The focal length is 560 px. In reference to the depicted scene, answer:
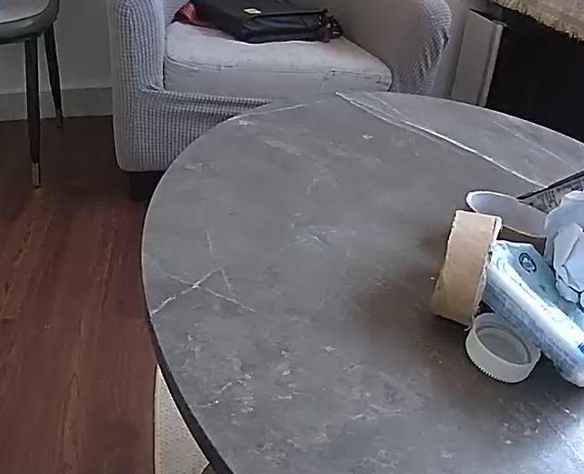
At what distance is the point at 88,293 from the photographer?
97.4 cm

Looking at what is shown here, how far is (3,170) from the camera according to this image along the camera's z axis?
53.21 inches

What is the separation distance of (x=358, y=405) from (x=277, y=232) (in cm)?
10.6

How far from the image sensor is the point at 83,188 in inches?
50.98

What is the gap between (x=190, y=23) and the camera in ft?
4.349

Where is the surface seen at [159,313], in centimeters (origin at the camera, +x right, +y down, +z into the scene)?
(-5.1, 2.9, 20.7)

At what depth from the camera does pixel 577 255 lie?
0.732ft

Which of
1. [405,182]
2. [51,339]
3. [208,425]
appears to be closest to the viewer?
[208,425]

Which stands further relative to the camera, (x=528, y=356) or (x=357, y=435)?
(x=528, y=356)

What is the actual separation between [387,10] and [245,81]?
375 millimetres

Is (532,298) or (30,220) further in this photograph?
(30,220)

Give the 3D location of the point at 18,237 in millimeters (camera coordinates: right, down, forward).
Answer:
(-586, -14, 1101)

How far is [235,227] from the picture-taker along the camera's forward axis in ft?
0.869

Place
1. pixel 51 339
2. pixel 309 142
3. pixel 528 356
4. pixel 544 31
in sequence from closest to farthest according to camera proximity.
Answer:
pixel 528 356, pixel 309 142, pixel 51 339, pixel 544 31

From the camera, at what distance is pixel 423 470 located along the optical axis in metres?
0.163

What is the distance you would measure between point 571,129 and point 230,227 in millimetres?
1717

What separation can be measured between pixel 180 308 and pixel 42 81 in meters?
1.637

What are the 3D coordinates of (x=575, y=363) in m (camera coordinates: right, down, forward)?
(0.104, 0.040, 0.178)

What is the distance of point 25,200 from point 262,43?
665 millimetres

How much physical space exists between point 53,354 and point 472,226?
2.609ft

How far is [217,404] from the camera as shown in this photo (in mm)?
174

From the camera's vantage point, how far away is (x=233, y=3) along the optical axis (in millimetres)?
1284

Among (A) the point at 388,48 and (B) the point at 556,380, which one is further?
(A) the point at 388,48
